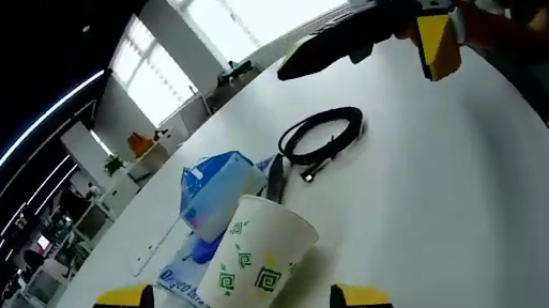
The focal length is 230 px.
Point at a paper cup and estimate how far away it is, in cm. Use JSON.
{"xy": [267, 240], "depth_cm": 14.7}
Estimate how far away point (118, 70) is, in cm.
370.8
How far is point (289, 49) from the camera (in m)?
2.051
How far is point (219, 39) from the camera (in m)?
2.384
